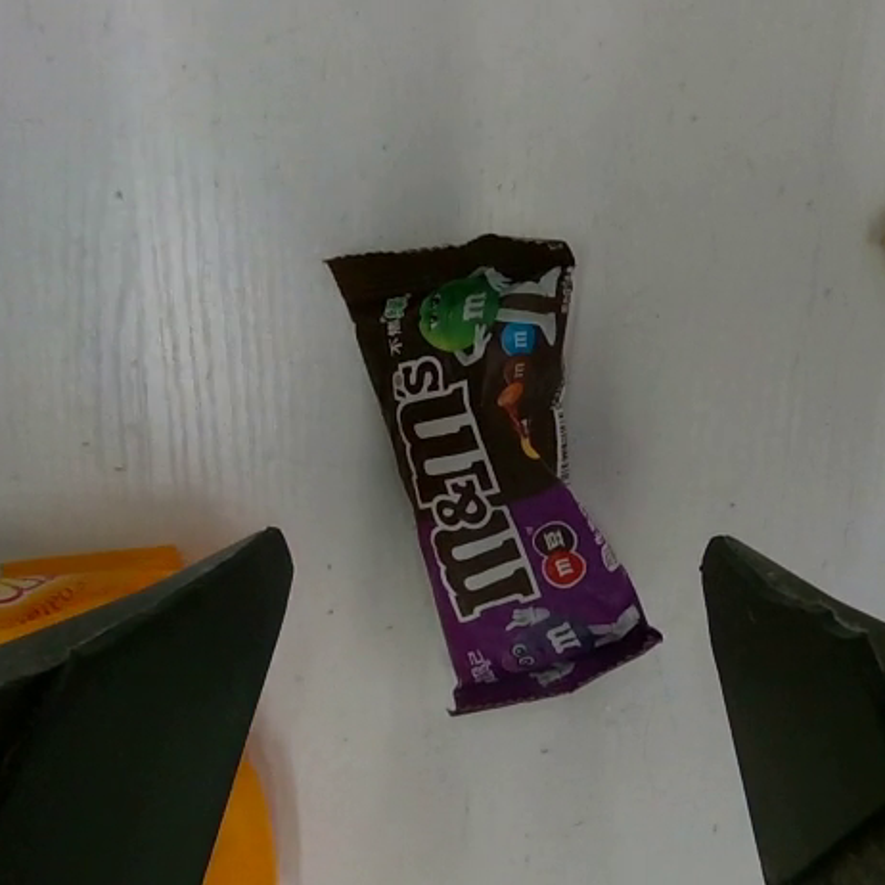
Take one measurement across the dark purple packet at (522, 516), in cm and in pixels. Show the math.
Real size ≈ 12.0 cm
Edge pixels: (447, 248), (572, 690)
Size in pixels = √((572 − 447)² + (690 − 248)²) = 459 px
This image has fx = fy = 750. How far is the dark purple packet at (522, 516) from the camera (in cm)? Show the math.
Depth = focal length × real size ÷ size in pixels = 750 × 12.0 ÷ 459 = 19.6 cm
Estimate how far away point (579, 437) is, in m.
0.215
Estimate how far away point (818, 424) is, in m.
0.223
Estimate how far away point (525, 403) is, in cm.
18.7
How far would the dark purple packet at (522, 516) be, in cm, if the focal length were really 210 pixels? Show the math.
Depth = focal length × real size ÷ size in pixels = 210 × 12.0 ÷ 459 = 5.5 cm
